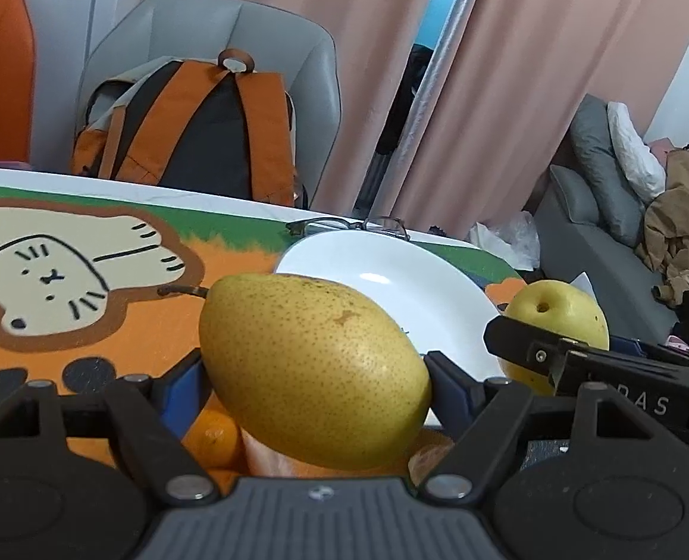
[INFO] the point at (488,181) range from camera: 1894 mm
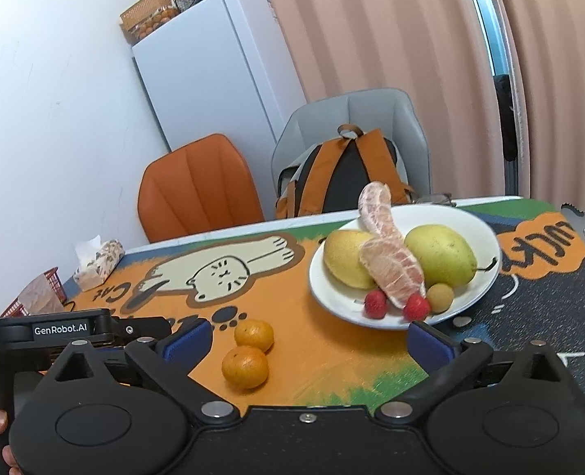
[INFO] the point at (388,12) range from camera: 1077 mm
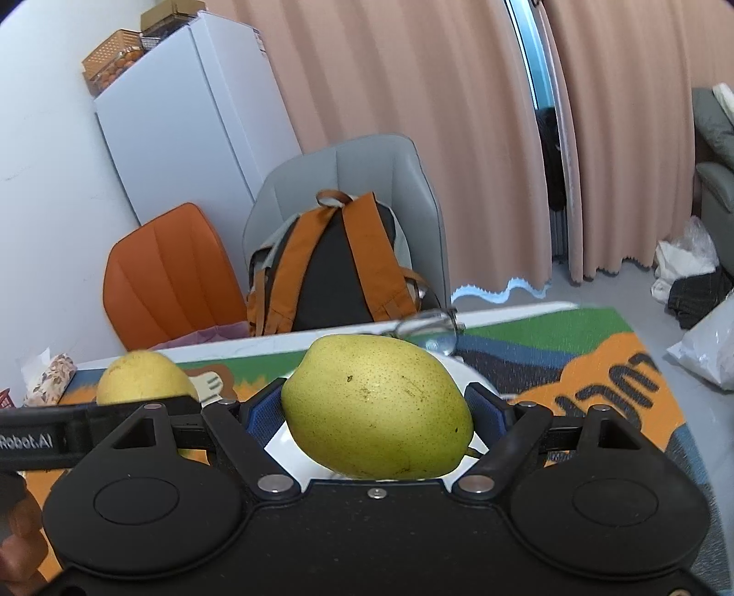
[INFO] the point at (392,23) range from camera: 962 mm
